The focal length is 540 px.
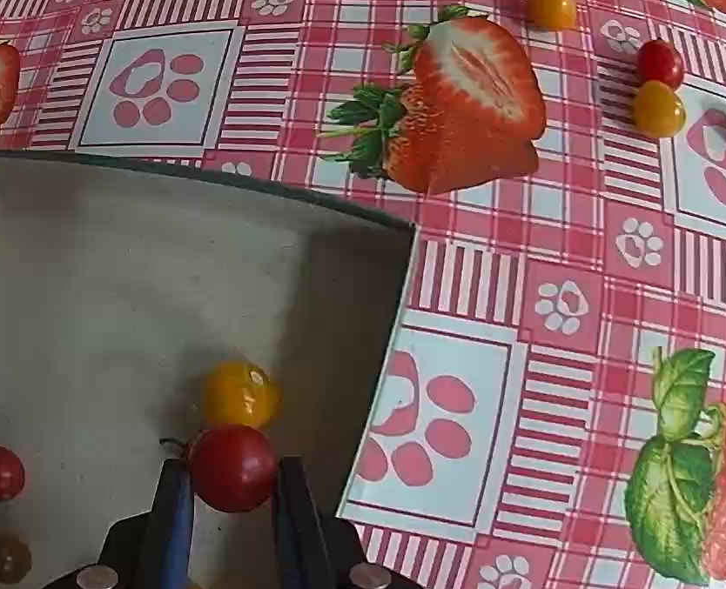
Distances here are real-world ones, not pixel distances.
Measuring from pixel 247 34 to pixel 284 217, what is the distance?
0.326 feet

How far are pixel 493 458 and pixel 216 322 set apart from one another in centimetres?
10.9

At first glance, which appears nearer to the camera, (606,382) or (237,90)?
(606,382)

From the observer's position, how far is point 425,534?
0.170 m

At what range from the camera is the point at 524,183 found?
19.0cm

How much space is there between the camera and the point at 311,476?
17.2cm

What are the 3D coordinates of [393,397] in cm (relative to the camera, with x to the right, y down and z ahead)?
(1.1, 3.4, 17.9)

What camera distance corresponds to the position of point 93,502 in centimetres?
17.7

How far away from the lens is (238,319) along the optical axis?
0.187 meters

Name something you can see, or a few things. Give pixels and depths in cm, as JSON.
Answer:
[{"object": "strawberry-print tablecloth", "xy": [460, 217], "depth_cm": 18.9}, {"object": "red cherry tomato", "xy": [232, 467], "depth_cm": 10.7}]

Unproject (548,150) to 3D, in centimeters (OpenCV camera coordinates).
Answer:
(7.3, -5.4, 19.1)

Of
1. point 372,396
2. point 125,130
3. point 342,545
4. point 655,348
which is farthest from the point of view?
point 125,130

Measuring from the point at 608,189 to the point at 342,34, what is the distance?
12.3cm

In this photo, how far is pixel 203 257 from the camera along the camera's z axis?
193 millimetres

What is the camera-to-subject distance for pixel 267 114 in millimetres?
207

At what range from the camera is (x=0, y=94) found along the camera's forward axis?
0.230 metres

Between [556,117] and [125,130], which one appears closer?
[556,117]

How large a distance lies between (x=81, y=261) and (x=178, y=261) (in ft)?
0.152
